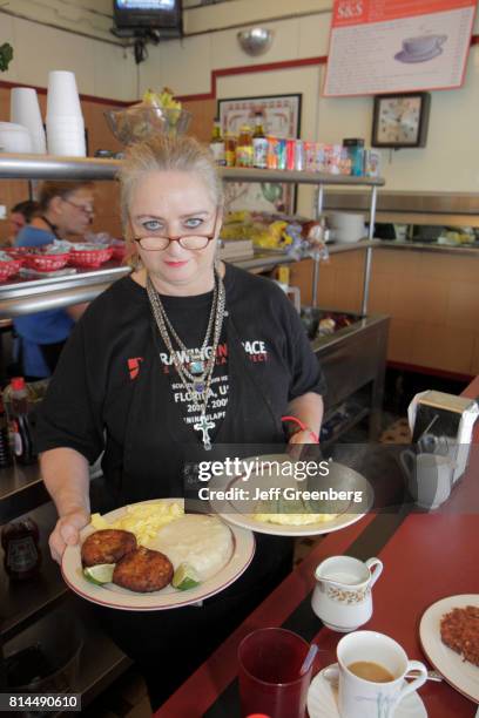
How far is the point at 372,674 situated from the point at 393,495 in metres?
0.64

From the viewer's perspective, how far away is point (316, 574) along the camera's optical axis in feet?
3.03

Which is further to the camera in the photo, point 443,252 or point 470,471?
point 443,252

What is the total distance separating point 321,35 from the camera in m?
4.36

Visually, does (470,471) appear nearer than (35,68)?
Yes

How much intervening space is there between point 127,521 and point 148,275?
1.95ft

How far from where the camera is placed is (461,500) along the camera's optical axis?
1344 mm

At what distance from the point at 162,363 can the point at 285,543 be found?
59 cm

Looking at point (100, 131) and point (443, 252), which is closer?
point (443, 252)

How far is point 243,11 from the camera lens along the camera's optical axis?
4715 mm

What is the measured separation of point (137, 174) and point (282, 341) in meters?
0.56

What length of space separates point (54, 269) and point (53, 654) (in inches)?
51.0

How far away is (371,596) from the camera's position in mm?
969

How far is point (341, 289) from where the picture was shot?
470 cm

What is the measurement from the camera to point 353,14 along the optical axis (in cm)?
409

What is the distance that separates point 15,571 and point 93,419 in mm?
856

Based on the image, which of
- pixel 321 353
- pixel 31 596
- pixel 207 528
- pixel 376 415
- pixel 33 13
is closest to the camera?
pixel 207 528

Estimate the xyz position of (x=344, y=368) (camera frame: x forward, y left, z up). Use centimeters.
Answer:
(314, -60, -6)

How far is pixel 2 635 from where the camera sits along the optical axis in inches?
65.0

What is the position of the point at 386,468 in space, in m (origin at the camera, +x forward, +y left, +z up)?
(1.42, -0.38, -0.28)

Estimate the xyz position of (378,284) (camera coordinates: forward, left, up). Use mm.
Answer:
(4523, -1144, 613)

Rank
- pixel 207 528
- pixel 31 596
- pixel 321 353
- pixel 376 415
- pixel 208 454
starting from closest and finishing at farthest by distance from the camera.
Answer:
pixel 207 528, pixel 208 454, pixel 31 596, pixel 321 353, pixel 376 415

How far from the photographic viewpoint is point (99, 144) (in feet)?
17.5
